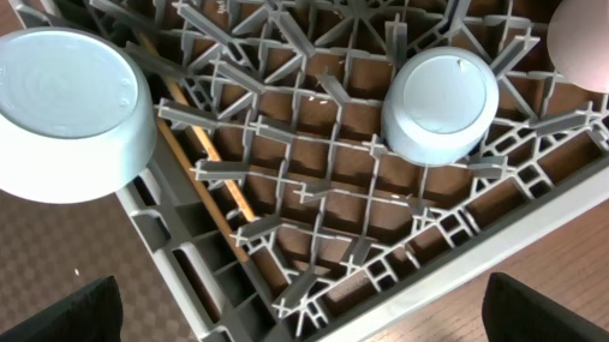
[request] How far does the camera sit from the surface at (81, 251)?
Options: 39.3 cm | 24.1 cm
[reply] 39.3 cm
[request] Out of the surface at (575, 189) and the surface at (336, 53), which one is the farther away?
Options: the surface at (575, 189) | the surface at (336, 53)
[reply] the surface at (336, 53)
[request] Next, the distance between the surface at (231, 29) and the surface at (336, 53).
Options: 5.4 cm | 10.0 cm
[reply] 10.0 cm
